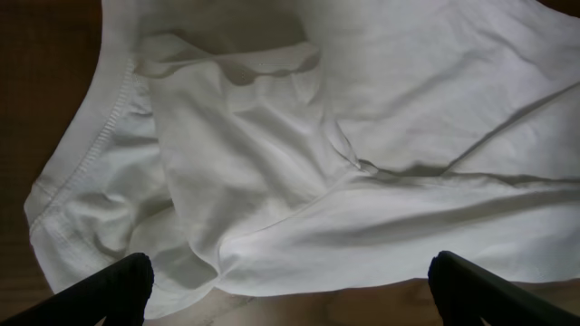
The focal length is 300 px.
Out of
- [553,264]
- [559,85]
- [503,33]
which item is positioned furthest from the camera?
[553,264]

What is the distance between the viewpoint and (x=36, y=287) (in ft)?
0.612

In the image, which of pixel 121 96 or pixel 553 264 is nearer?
pixel 121 96

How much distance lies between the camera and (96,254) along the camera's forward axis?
6.98 inches

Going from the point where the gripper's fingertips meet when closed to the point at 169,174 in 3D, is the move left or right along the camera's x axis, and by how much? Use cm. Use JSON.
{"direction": "left", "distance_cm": 7.6}

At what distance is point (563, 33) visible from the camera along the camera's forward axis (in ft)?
0.955

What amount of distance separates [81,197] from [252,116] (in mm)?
118

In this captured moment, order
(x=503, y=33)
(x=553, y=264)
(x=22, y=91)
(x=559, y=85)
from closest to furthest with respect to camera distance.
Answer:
(x=22, y=91) < (x=503, y=33) < (x=559, y=85) < (x=553, y=264)

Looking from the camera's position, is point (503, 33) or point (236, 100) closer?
point (236, 100)

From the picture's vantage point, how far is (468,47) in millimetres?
266

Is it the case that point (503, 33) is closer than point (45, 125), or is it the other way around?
point (45, 125)

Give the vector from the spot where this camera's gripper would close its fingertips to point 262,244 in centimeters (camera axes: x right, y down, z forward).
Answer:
(-2.3, 3.0, 13.6)

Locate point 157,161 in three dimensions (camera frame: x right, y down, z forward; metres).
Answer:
(-0.091, -0.001, 0.197)

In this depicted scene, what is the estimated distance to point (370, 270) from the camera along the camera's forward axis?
26.8cm

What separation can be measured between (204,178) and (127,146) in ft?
0.174

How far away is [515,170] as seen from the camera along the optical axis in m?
0.304

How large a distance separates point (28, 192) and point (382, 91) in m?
0.259

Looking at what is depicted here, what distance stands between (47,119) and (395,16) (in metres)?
0.259

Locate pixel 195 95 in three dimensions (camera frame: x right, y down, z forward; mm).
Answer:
(-61, -43, 185)

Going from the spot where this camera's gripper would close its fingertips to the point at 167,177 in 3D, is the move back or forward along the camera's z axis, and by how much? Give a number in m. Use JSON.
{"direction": "forward", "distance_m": 0.091}

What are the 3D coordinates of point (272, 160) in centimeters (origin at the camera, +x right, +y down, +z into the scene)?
(-1.5, -0.2, 22.4)

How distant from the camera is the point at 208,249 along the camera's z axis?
0.196 meters

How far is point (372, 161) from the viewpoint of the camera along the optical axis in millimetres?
251

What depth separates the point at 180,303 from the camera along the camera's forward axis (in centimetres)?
21.2

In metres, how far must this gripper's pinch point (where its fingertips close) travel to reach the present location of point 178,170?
0.116

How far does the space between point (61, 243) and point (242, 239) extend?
11.2 centimetres

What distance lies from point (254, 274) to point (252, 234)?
0.035 m
